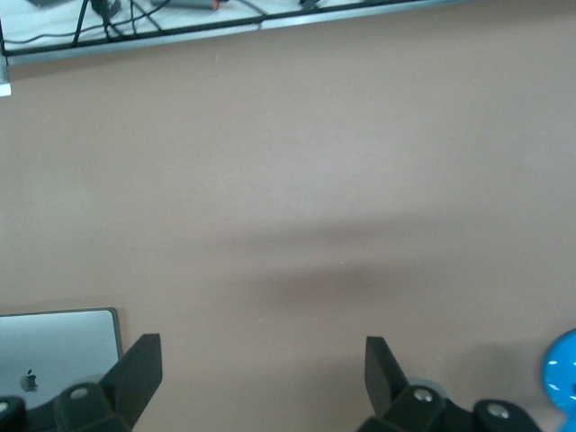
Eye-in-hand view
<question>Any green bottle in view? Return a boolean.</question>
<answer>False</answer>
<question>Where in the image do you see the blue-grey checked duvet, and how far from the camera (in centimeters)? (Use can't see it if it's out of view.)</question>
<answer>can't see it</answer>
<question>Distance of the laptop from the lens? Report lengths in centimeters. Number only. (Use can't see it if it's out of view.)</question>
<answer>54.1</answer>
